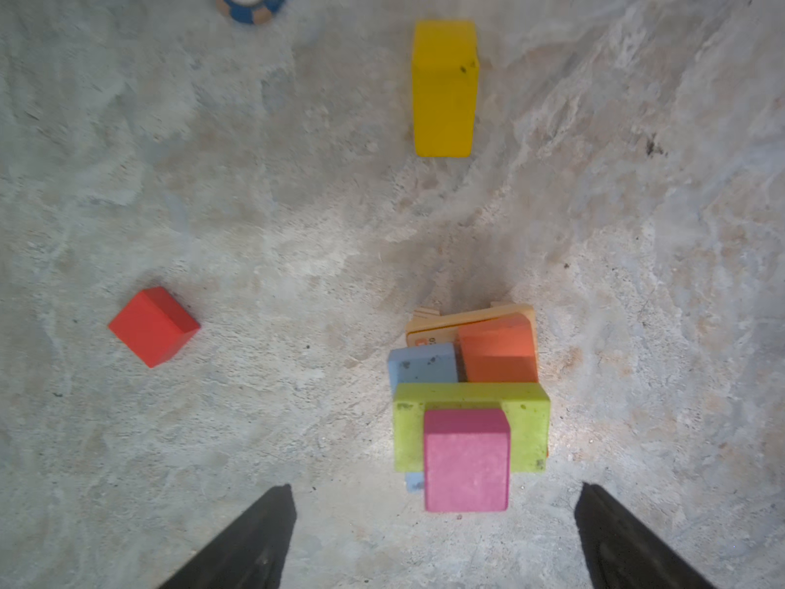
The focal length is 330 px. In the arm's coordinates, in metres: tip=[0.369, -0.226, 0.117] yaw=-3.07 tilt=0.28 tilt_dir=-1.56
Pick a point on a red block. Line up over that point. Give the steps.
Red block: pixel (153, 327)
Spot straight below the gripper: (431, 459)
Gap right in the image ≈ -0.149 m
Gap up in the image ≈ 0.028 m
Image right, in the arm's axes = (cos(yaw), sin(yaw)) = (cos(-3.07), sin(-3.07)) = (-0.997, -0.072)
Image up, in the arm's axes = (-sin(yaw), cos(yaw)) = (0.072, -0.997)
Move = gap right × image right + gap up × image up = -0.149 × (-0.997, -0.072) + 0.028 × (0.072, -0.997) = (0.151, -0.017) m
Goal = tip + move = (0.369, -0.226) + (0.151, -0.017) = (0.520, -0.243) m
Length of the move = √(0.151² + (-0.017)²) = 0.152 m
Lined up before the move (within 0.02 m)? 0.152 ≥ 0.02, so no
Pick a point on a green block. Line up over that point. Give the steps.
Green block: pixel (528, 433)
Spot straight below the gripper: (431, 459)
Gap right in the image ≈ 0.038 m
Gap up in the image ≈ 0.000 m
Image right, in the arm's axes = (cos(yaw), sin(yaw)) = (cos(-3.07), sin(-3.07)) = (-0.997, -0.072)
Image up, in the arm's axes = (-sin(yaw), cos(yaw)) = (0.072, -0.997)
Move = gap right × image right + gap up × image up = 0.038 × (-0.997, -0.072) + 0.000 × (0.072, -0.997) = (-0.038, -0.003) m
Goal = tip + move = (0.369, -0.226) + (-0.038, -0.003) = (0.331, -0.229) m
Length of the move = √((-0.038)² + (-0.003)²) = 0.038 m
Lined up before the move (within 0.02 m)? 0.038 ≥ 0.02, so no
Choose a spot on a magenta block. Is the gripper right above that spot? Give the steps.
Magenta block: pixel (465, 459)
Spot straight below the gripper: (431, 459)
Gap right in the image ≈ 0.012 m
Gap up in the image ≈ 0.000 m
Image right, in the arm's axes = (cos(yaw), sin(yaw)) = (cos(-3.07), sin(-3.07)) = (-0.997, -0.072)
Image up, in the arm's axes = (-sin(yaw), cos(yaw)) = (0.072, -0.997)
Move = gap right × image right + gap up × image up = 0.012 × (-0.997, -0.072) + 0.000 × (0.072, -0.997) = (-0.012, -0.001) m
Goal = tip + move = (0.369, -0.226) + (-0.012, -0.001) = (0.357, -0.227) m
Length of the move = √((-0.012)² + (-0.001)²) = 0.012 m
Lined up (within 0.02 m)? 0.012 < 0.02, so yes
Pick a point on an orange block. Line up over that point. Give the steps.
Orange block: pixel (498, 351)
Spot straight below the gripper: (431, 459)
Gap right in the image ≈ 0.029 m
Gap up in the image ≈ 0.027 m
Image right, in the arm's axes = (cos(yaw), sin(yaw)) = (cos(-3.07), sin(-3.07)) = (-0.997, -0.072)
Image up, in the arm's axes = (-sin(yaw), cos(yaw)) = (0.072, -0.997)
Move = gap right × image right + gap up × image up = 0.029 × (-0.997, -0.072) + 0.027 × (0.072, -0.997) = (-0.027, -0.029) m
Goal = tip + move = (0.369, -0.226) + (-0.027, -0.029) = (0.342, -0.255) m
Length of the move = √((-0.027)² + (-0.029)²) = 0.040 m
Lined up before the move (within 0.02 m)? 0.040 ≥ 0.02, so no
